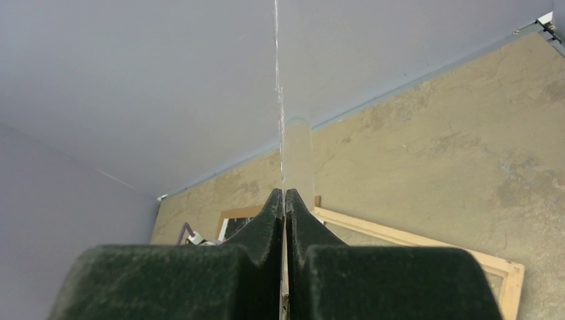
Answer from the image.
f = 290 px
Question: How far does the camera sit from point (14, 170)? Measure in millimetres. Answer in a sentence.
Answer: Point (14, 170) is at a depth of 736 mm.

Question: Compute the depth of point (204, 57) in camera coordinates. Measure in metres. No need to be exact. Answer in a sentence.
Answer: From the lens, point (204, 57) is about 0.61 m away.

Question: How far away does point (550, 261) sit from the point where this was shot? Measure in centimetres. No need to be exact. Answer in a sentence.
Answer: In camera coordinates, point (550, 261) has a depth of 37 cm.

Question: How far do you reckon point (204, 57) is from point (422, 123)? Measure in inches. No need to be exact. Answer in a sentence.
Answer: In the real scene, point (204, 57) and point (422, 123) are separated by 19 in, point to point.

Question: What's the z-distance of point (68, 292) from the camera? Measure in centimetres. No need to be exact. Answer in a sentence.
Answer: The camera sees point (68, 292) at a depth of 3 cm.

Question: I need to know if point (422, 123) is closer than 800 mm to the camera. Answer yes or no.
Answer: Yes.

